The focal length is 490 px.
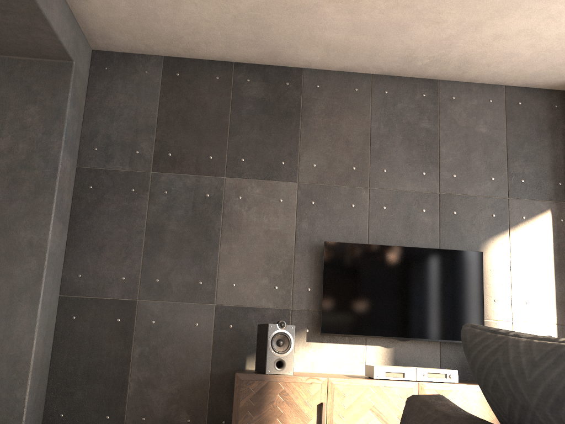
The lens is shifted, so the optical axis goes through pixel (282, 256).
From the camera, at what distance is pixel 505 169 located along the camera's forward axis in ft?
13.4

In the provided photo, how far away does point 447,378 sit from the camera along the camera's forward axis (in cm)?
327

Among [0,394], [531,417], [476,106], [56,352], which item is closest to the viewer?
[531,417]

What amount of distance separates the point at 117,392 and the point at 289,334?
137cm

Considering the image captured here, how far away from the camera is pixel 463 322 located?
374cm

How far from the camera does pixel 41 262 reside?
3.40 m

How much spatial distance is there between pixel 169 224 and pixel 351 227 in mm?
1443

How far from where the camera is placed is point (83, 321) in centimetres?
364

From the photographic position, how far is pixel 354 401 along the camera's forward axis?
316cm

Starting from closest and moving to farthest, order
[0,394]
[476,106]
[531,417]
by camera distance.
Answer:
[531,417]
[0,394]
[476,106]

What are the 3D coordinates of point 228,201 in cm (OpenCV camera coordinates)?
(-43, -44, 387)

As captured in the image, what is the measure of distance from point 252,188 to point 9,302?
1.93 metres

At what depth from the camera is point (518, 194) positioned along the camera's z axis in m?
4.05

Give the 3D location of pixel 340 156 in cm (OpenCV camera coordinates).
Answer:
(48, -82, 400)

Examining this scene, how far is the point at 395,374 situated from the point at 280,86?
97.4 inches

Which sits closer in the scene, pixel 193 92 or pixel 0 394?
pixel 0 394

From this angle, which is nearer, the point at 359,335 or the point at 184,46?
the point at 359,335

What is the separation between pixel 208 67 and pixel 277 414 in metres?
2.81

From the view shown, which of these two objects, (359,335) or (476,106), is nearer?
(359,335)

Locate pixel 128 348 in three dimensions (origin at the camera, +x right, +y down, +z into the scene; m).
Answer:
(-1.14, 0.68, 3.62)

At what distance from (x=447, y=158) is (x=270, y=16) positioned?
1.81m

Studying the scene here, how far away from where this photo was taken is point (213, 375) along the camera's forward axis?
3629 millimetres

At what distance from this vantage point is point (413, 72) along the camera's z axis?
13.5 feet
